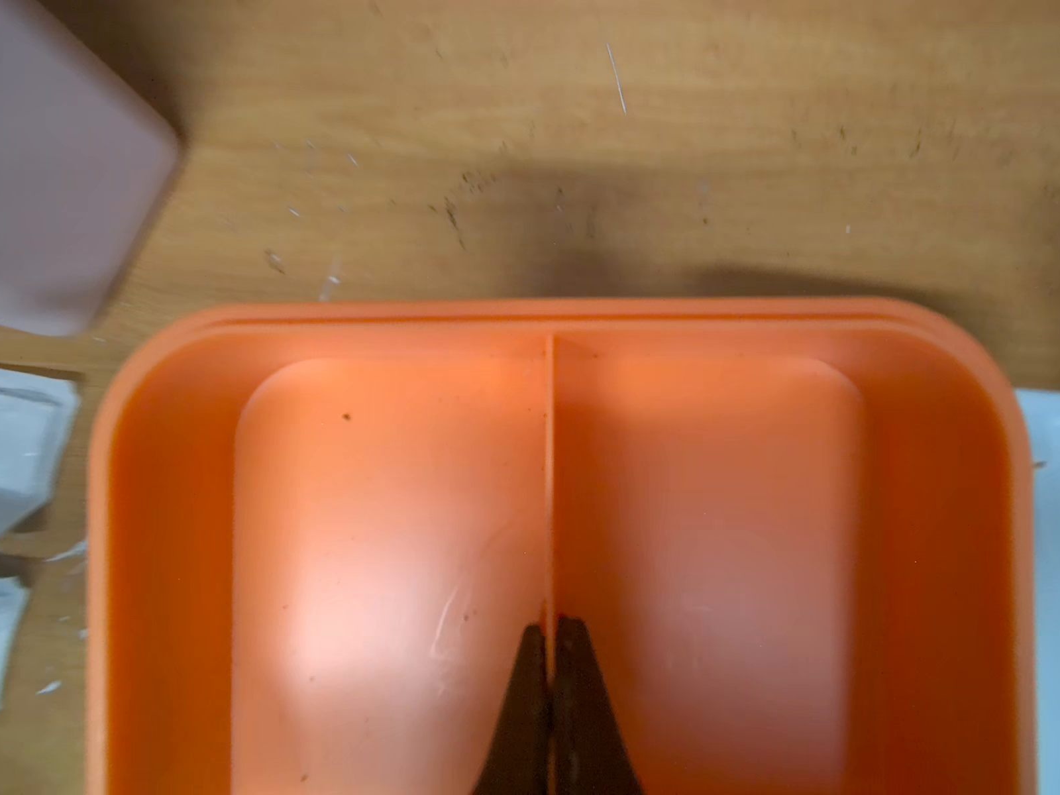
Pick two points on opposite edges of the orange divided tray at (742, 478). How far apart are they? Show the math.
Real size ≈ 17.9 cm
Opposite edges: (90, 546), (1030, 546)
Size in pixels = 1030 − 90 = 940 px
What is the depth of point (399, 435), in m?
0.109
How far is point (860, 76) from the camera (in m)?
0.297
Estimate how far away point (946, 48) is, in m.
0.299
